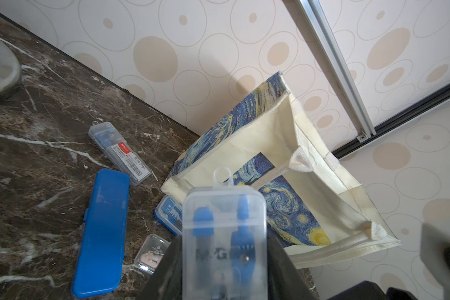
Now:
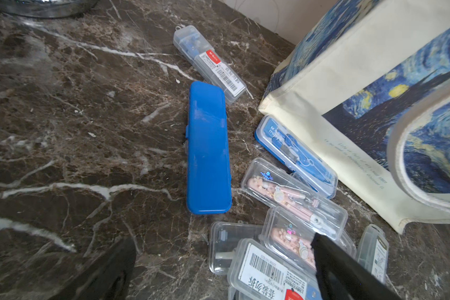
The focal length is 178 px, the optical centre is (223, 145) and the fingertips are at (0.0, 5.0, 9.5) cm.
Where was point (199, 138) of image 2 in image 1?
[97, 220]
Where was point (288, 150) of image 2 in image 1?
[181, 224]
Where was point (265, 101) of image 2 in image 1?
[167, 183]
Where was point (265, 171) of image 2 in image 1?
[156, 245]
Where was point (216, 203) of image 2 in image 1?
[104, 282]
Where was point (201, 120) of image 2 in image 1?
[102, 203]
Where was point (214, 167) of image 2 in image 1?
[107, 246]
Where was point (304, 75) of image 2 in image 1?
[190, 170]
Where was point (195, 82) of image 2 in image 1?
[102, 168]
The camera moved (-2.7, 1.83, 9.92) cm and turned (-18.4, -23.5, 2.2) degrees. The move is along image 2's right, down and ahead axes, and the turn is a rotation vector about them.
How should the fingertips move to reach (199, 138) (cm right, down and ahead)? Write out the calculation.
Same point in image 1: (97, 220)
Lens distortion: small, but non-square pixels can throw off triangulation
Estimated depth ~ 21.2 cm
Right of the camera = (x - centre x) * depth / focal length = (199 - 223) * 21.2 / 178 = -2.9 cm
Down from the camera = (y - centre y) * depth / focal length = (138 - 145) * 21.2 / 178 = -0.8 cm
Offset = (right, down, depth) - fingertips = (-2.9, -0.8, 21.2) - (0.0, 5.0, 9.5) = (-2.9, -5.8, 11.7) cm
Between the fingers? no
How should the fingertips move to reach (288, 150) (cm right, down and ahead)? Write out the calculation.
Same point in image 1: (181, 224)
Lens distortion: small
Corrected for the turn = (181, 224) rotated by (18.4, 23.5, -2.2) degrees = (258, 161)
Parallax in x = 258 - 288 = -30 px
Pixels from centre = 258 - 223 = 35 px
Depth = (focal length * move right - pixels from centre * move ahead) / parallax = (178 * (-2.7) - 35 * 9.92) / (-30) = (-480.6 - 347.2) / (-30) = -827.8 / (-30) = 27.6 cm
Right of the camera = (x - centre x) * depth / focal length = (288 - 223) * 27.6 / 178 = 10.1 cm
Down from the camera = (y - centre y) * depth / focal length = (150 - 145) * 27.6 / 178 = 0.8 cm
Offset = (right, down, depth) - fingertips = (10.1, 0.8, 27.6) - (0.0, 5.0, 9.5) = (10.1, -4.2, 18.1) cm
Between the fingers? no
